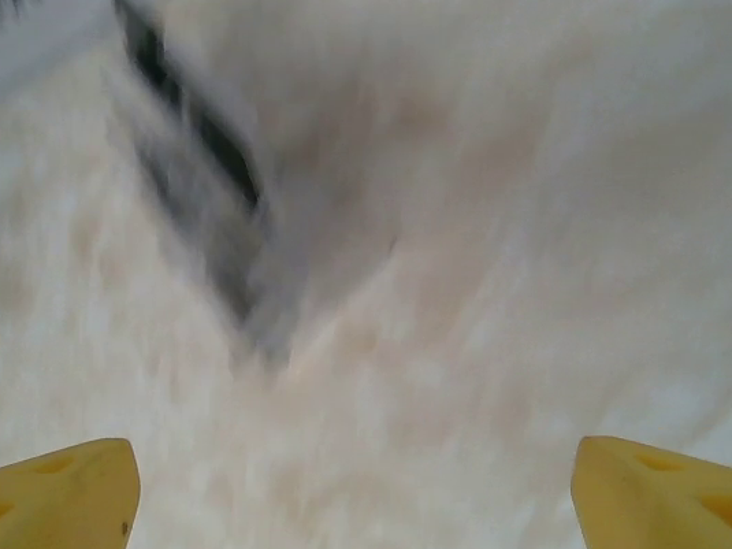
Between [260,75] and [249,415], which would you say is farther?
[260,75]

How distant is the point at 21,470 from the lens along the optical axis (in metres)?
0.077

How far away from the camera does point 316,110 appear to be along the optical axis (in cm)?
34.1

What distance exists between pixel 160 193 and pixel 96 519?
26.0cm

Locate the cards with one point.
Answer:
(194,145)

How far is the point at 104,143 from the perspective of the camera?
1.446ft

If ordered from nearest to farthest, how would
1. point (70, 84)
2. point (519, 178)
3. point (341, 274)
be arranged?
point (519, 178), point (341, 274), point (70, 84)

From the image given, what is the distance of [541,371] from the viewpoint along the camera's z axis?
0.238 metres

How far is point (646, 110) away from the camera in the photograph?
24.9 cm

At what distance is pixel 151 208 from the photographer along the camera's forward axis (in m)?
0.389

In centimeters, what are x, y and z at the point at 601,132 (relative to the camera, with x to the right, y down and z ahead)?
(11.2, -6.8, 25.6)

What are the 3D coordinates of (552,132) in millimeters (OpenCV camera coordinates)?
(92, -71, 266)

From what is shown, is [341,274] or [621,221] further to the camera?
[341,274]

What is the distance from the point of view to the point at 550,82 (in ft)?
0.899

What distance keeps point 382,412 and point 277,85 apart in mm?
231

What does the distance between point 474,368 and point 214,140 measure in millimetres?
154

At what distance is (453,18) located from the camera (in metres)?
0.312

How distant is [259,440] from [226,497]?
0.118 ft
